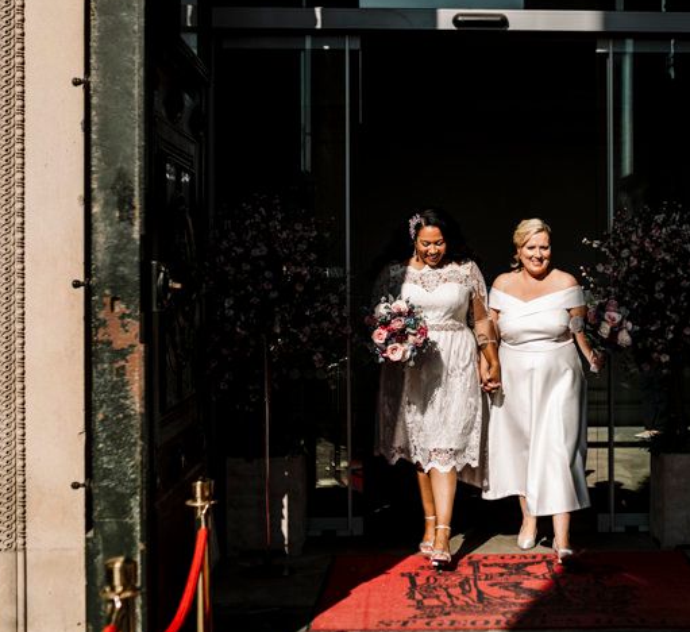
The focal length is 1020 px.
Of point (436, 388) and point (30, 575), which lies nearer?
point (30, 575)

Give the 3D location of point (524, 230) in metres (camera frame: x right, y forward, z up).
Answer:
(1.15, 6.58, 0.55)

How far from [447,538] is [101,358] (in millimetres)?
2959

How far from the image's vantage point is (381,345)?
251 inches

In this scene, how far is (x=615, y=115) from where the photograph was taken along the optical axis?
25.1 ft

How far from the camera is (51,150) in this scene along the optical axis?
5033 millimetres

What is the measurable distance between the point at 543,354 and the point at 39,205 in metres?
3.33

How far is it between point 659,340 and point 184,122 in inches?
139

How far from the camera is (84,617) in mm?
5129

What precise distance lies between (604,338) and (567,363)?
0.29m

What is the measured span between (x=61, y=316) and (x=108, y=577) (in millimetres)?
2215

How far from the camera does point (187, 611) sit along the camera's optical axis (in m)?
3.88

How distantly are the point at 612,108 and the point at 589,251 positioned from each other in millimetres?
4954

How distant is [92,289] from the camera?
14.4ft

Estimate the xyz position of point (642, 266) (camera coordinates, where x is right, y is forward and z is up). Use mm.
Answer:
(2005, 6936, 332)

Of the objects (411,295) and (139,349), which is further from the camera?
(411,295)

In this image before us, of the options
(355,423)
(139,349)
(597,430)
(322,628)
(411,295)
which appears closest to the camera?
(139,349)

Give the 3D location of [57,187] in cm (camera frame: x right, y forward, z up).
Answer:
(-144, 505, 65)

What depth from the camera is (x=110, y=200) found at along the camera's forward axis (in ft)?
14.4

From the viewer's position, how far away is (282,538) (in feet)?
22.8

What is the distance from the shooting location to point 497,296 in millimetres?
6779

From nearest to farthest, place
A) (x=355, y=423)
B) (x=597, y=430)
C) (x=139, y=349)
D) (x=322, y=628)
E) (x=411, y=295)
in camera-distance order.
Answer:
(x=139, y=349)
(x=322, y=628)
(x=411, y=295)
(x=355, y=423)
(x=597, y=430)

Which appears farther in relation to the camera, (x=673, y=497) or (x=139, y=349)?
(x=673, y=497)
